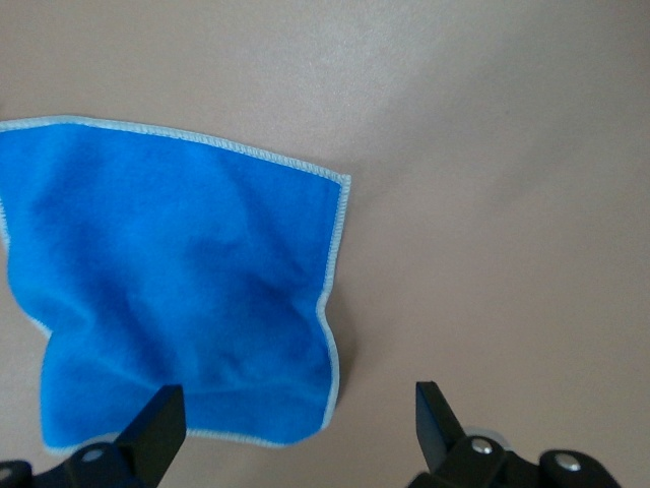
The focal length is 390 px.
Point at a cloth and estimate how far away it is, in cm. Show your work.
Position in the image: (173, 295)
Opposite edges: (9, 285), (331, 285)
Apparent span = 331 − 9 = 322 px
True span ≈ 20.1 cm
Depth = focal length × true span ÷ apparent span = 390 × 20.1 ÷ 322 = 24.3 cm
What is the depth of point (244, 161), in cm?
24.6
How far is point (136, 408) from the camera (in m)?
0.27
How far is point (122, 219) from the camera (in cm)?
24.7
